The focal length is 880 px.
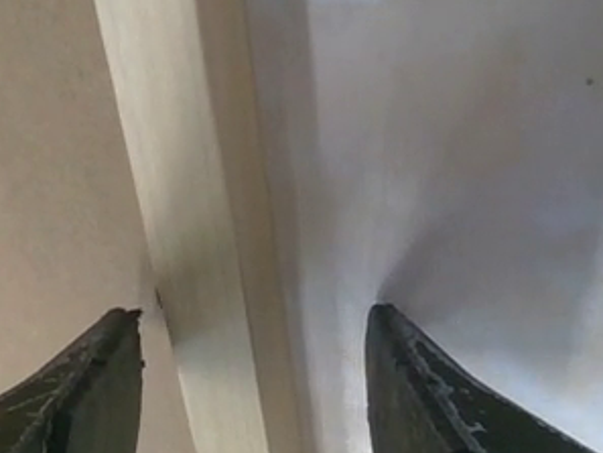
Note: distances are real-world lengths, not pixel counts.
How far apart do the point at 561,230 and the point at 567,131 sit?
0.016 metres

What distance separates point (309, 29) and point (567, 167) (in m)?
0.041

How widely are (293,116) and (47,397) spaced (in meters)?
0.056

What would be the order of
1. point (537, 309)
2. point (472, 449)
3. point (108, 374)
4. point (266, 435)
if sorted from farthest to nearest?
point (266, 435) > point (537, 309) > point (108, 374) > point (472, 449)

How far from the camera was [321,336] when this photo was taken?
0.156 metres

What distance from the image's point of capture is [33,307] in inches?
6.71

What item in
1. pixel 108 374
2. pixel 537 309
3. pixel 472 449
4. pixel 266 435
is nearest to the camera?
pixel 472 449

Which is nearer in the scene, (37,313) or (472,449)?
(472,449)

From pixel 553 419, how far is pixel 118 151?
0.086 meters

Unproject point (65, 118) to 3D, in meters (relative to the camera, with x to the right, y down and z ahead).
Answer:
(-0.039, -0.018, 0.142)

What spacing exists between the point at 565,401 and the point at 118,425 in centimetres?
7.4

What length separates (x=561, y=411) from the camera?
15.0 cm

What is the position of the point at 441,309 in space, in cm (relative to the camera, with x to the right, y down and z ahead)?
(2.3, 1.4, 14.5)

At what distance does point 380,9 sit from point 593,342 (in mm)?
63

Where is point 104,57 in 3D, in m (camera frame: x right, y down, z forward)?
(-0.030, -0.026, 0.134)

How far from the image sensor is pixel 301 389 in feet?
0.542

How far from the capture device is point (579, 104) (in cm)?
11.8

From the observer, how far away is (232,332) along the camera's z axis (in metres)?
0.146

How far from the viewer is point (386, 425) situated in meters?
0.126

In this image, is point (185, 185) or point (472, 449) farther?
point (185, 185)

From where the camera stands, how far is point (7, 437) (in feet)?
0.287

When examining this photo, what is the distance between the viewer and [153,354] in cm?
16.8

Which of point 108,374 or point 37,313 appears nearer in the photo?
point 108,374
